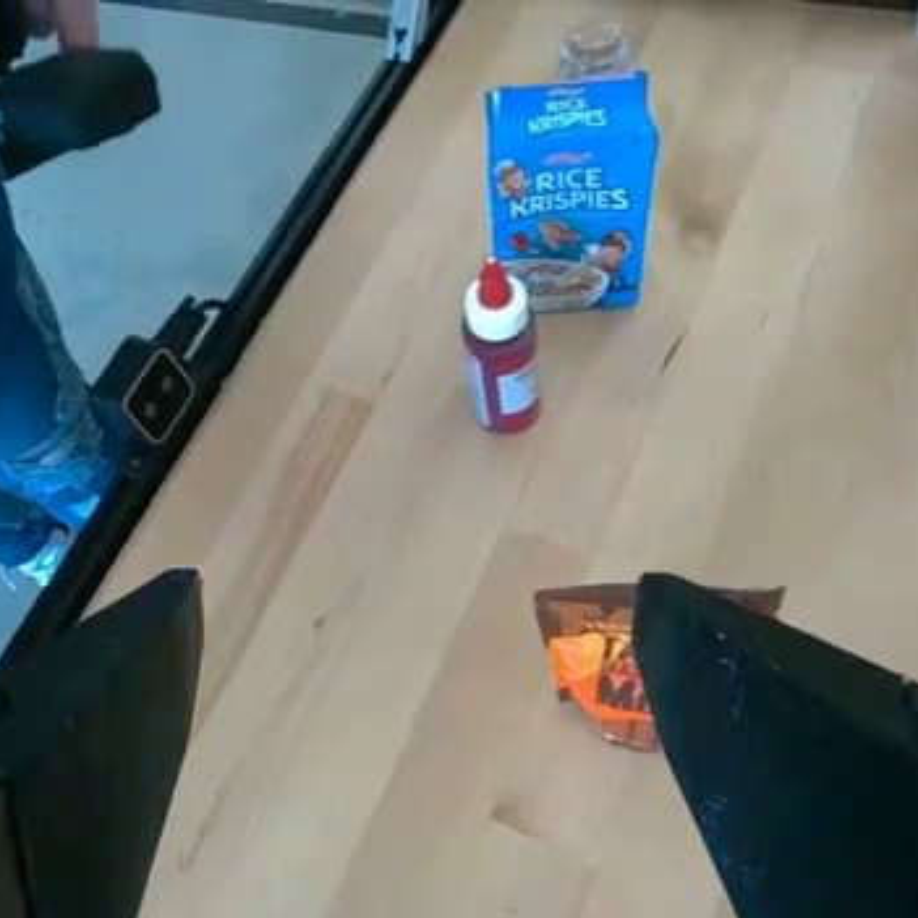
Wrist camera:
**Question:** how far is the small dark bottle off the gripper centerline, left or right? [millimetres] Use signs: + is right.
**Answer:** +56

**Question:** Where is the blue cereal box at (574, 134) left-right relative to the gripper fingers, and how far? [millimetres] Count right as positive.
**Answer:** +90

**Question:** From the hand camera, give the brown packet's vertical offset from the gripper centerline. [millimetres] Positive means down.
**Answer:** +97

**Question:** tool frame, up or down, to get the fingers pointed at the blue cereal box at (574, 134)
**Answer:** up

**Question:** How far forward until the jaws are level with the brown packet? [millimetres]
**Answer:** 163

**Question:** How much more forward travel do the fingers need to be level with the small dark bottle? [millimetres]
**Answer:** 278

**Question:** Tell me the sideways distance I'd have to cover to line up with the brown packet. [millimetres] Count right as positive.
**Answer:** +73

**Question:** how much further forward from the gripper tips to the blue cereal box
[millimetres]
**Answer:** 308

